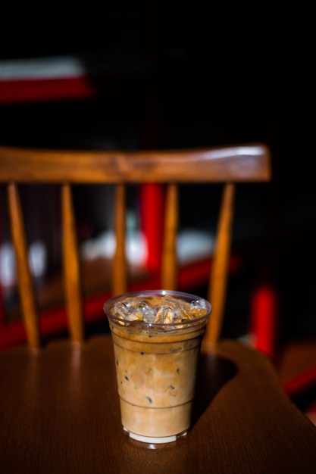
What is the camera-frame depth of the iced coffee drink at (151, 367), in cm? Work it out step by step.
Edges: (157, 290), (157, 443)
Real span parallel to the image plane ~ 17.7 cm
Apparent span = 443 - 290 = 153 px
Focal length ~ 510 px
Depth = focal length * real span / apparent span = 510 * 17.7 / 153 = 59.0 cm
